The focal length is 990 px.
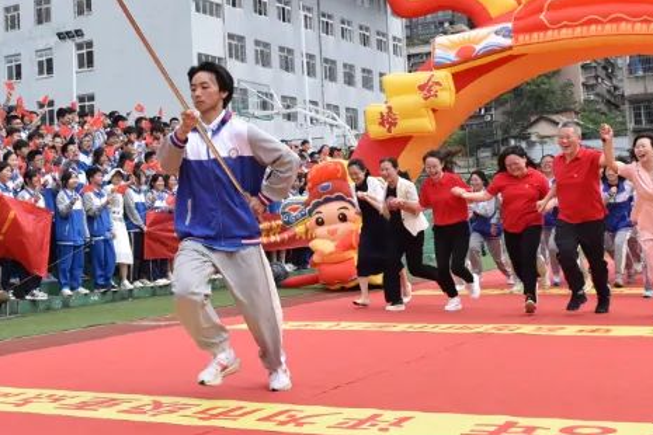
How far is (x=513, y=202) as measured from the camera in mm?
10169

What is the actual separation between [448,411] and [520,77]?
9588mm

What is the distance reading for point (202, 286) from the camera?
5.62 m

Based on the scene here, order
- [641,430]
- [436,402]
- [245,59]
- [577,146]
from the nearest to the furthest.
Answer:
[641,430] → [436,402] → [577,146] → [245,59]

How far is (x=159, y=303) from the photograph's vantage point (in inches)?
500

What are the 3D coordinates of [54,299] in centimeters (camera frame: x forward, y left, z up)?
(1244, 346, -104)

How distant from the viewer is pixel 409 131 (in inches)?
531

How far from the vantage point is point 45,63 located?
4189 cm

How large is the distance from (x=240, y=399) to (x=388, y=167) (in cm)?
532

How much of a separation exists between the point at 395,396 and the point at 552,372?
1.19m

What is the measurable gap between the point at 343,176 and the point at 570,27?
3.44 metres

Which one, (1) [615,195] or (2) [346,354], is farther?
(1) [615,195]

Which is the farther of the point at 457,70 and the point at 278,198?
the point at 457,70

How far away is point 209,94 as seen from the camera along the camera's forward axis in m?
5.59

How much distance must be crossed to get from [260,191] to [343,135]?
3974cm

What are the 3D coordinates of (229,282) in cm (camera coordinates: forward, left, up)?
(569, 56, -37)

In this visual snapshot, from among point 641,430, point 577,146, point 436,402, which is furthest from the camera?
point 577,146

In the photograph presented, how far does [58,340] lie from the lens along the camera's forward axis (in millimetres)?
8647

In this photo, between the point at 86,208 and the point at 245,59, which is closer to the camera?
the point at 86,208

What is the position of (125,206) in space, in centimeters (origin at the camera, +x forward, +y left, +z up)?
(1378, 283, 15)

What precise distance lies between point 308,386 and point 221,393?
531mm

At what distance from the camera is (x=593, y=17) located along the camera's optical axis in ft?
41.0

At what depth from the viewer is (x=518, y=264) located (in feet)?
34.2
